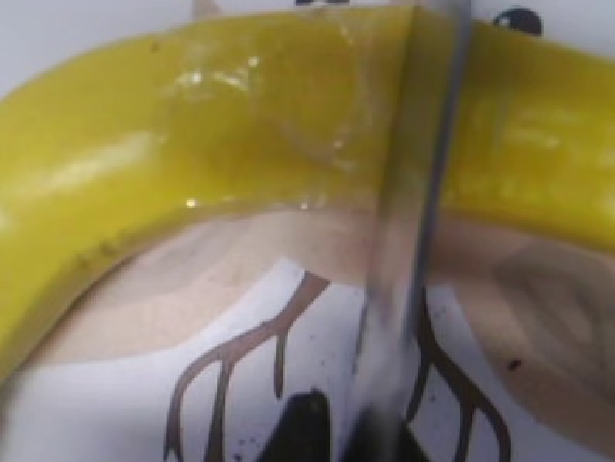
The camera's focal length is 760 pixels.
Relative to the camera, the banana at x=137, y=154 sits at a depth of 118 mm.
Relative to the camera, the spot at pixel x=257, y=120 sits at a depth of 117 mm.
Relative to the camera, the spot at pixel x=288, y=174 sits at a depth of 119 mm.
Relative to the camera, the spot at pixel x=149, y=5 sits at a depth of 155 mm.
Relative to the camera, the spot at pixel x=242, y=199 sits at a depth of 120 mm.
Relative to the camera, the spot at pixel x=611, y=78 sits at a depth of 117 mm.
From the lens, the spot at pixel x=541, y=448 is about 147 mm away.
